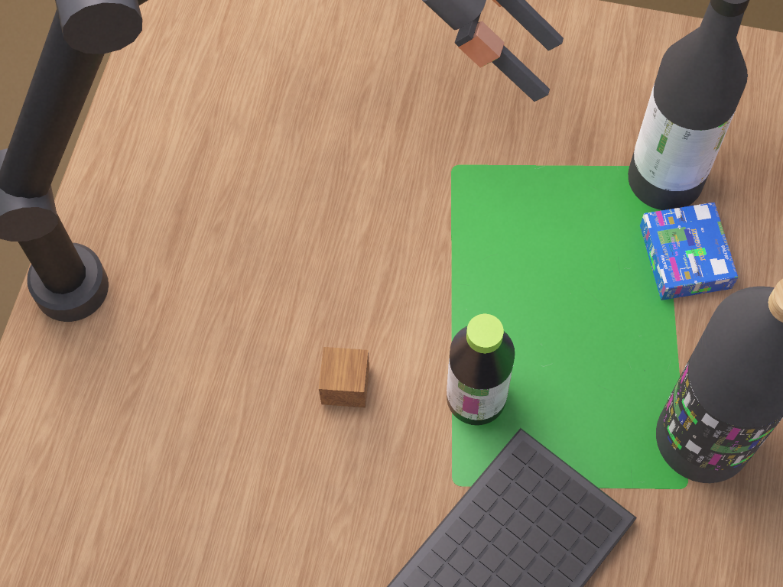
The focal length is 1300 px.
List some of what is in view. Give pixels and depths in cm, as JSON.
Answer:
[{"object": "cube", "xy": [344, 377], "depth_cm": 117.4}]

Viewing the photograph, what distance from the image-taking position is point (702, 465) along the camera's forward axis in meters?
1.129

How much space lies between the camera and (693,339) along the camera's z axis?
1230 millimetres

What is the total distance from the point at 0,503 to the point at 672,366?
63.1 centimetres

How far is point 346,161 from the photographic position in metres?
1.316

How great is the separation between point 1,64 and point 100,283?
1435mm

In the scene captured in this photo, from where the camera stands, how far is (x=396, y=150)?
132.1 centimetres

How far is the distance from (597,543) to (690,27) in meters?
0.576

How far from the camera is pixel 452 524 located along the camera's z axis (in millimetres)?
1140

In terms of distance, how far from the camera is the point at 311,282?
4.134ft

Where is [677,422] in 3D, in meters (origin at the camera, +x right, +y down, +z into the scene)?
(0.244, 0.110, 1.107)

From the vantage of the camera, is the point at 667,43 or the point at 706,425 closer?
the point at 706,425

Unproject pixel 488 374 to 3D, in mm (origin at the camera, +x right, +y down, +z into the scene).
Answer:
(81, 69, 1091)

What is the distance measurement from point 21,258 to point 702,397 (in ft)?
5.244

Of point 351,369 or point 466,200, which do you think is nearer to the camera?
point 351,369

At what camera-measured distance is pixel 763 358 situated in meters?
0.942

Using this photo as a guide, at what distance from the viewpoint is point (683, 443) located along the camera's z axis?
1.118 metres
